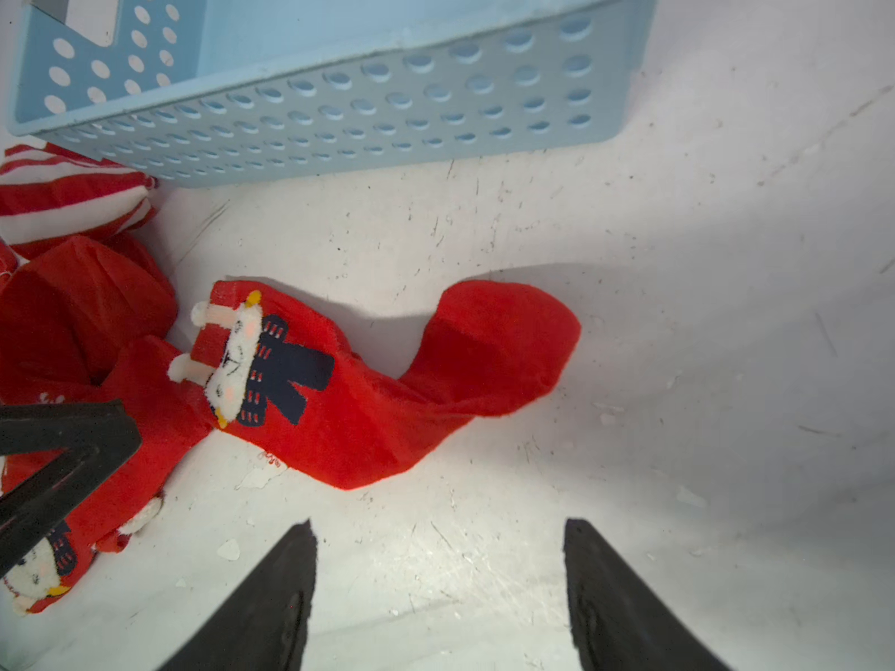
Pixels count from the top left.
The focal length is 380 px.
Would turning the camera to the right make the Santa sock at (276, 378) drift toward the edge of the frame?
Yes
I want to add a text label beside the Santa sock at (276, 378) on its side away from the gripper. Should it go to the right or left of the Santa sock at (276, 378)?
Left
